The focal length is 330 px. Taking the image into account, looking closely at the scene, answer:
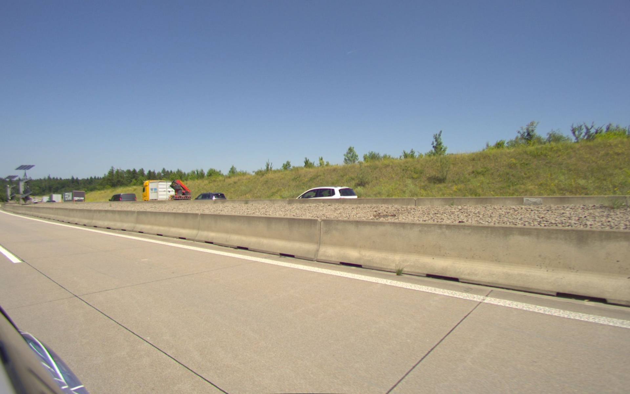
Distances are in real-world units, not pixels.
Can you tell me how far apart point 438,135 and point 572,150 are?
15004mm

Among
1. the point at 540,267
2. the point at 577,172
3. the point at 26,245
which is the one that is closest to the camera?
the point at 540,267

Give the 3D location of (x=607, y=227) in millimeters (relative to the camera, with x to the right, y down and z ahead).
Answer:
(4552, 469, 5010)

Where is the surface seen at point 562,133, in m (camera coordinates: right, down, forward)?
(44.98, -10.74, 58.37)

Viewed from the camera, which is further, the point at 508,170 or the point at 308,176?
the point at 308,176

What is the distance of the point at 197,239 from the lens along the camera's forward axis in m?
11.8

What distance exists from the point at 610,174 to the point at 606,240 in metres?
26.5

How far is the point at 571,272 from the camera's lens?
5.00 meters

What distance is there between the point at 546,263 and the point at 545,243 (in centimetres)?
32

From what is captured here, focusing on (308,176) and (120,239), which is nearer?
(120,239)

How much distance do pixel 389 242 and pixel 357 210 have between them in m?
3.52

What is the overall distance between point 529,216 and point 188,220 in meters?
11.0

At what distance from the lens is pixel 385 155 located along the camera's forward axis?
146 ft

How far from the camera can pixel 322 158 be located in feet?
172

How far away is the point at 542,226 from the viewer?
624 centimetres

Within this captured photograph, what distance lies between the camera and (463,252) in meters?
5.96

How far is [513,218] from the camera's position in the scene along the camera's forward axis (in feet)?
23.6

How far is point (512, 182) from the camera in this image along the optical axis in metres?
27.9

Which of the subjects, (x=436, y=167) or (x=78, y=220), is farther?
(x=436, y=167)

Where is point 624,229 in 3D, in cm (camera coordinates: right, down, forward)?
(533, 56, 555)

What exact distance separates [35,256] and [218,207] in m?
7.56

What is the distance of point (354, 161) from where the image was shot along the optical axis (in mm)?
47734

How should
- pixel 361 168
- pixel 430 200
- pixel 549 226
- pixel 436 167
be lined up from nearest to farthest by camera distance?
pixel 549 226 → pixel 430 200 → pixel 436 167 → pixel 361 168
